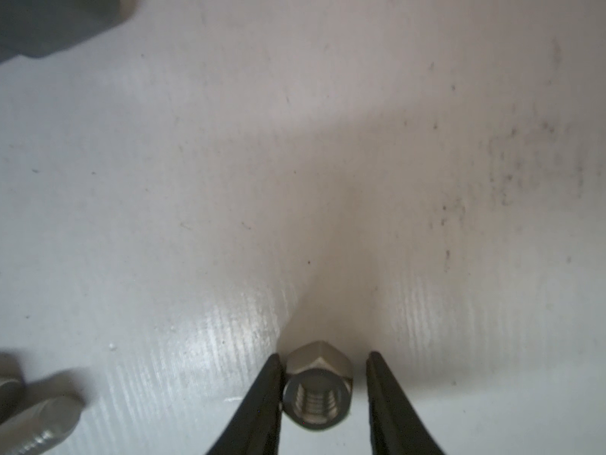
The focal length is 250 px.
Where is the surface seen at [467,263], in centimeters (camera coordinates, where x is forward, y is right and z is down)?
(8.8, 6.0, 1.2)

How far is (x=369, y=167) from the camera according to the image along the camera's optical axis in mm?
85

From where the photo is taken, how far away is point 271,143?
8.5 centimetres

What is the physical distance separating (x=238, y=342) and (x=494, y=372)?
0.099 meters

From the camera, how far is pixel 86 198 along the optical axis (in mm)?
90

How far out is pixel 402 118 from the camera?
0.082 meters

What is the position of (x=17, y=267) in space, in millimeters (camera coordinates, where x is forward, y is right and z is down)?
(96, -99, 13)

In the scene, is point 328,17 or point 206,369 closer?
point 328,17

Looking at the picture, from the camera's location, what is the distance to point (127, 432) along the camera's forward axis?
0.106 metres

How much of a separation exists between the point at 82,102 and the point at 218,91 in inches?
1.70

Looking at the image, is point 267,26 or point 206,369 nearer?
point 267,26

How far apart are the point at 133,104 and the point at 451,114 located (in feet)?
0.338

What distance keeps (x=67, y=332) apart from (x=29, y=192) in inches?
1.86

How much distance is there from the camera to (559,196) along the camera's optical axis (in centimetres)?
8.3

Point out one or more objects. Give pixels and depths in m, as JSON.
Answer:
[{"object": "silver nut", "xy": [315, 397], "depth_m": 0.090}]

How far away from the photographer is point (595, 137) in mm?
79

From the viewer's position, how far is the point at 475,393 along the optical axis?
96 mm
